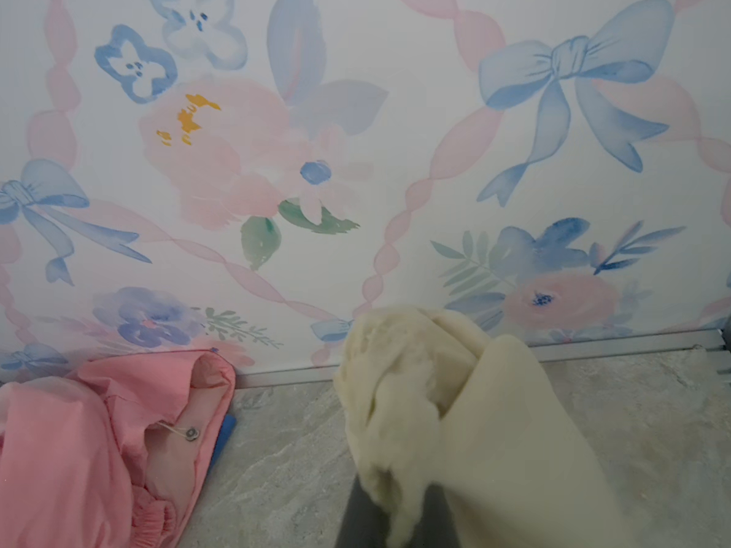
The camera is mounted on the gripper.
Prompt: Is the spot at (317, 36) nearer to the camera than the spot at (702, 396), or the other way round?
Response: the spot at (317, 36)

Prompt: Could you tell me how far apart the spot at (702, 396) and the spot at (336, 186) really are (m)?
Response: 0.498 metres

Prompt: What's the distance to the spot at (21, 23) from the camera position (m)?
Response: 0.327 metres

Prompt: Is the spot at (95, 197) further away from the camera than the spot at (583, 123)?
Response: yes

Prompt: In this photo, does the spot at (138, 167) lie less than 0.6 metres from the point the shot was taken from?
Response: yes

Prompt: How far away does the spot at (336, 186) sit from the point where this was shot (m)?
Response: 0.416 metres

